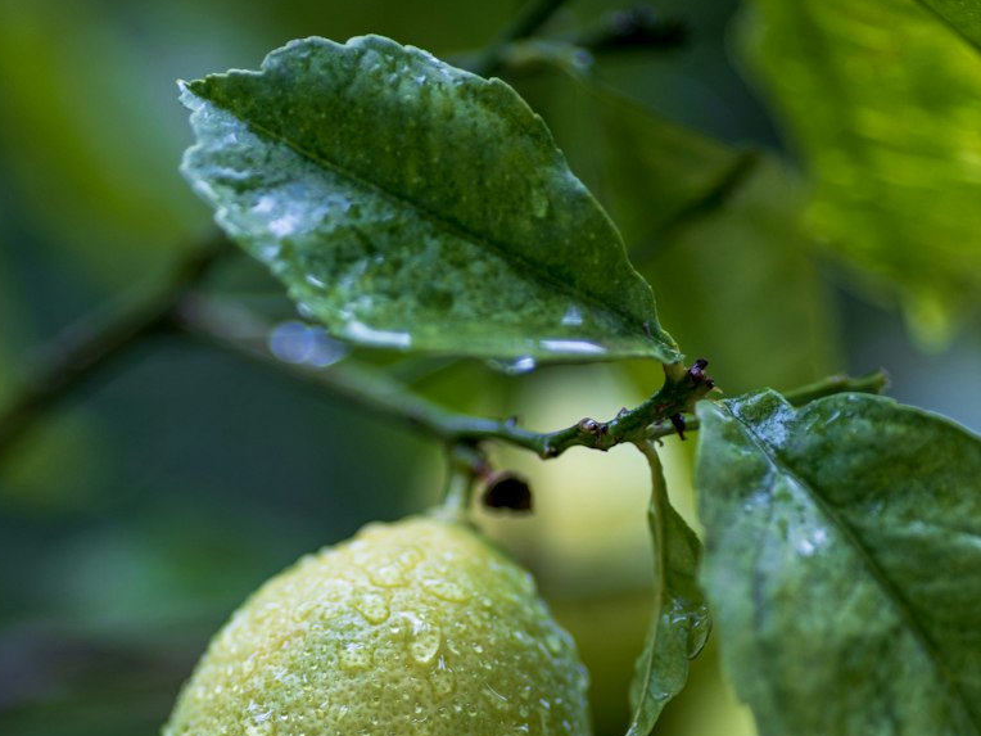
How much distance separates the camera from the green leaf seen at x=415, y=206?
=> roughly 33.0 centimetres
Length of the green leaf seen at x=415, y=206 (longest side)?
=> roughly 7.0 centimetres
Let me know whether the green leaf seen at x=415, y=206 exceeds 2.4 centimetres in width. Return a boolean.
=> true
